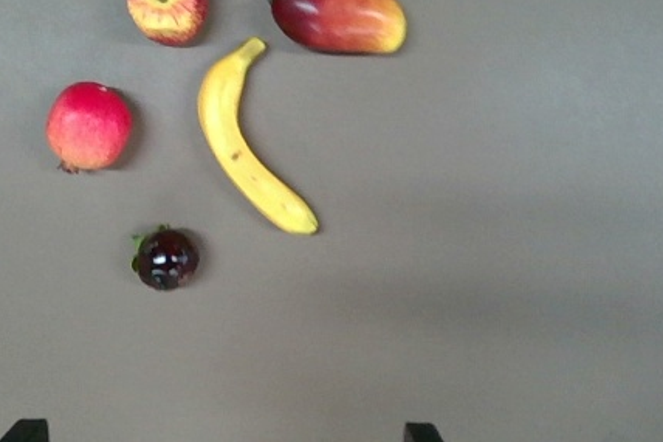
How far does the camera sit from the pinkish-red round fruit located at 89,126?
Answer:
52.7 centimetres.
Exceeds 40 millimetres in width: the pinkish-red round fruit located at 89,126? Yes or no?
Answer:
yes
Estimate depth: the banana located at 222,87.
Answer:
55.0 centimetres.
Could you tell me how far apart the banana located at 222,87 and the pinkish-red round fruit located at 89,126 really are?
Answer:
My estimate is 12.4 centimetres.
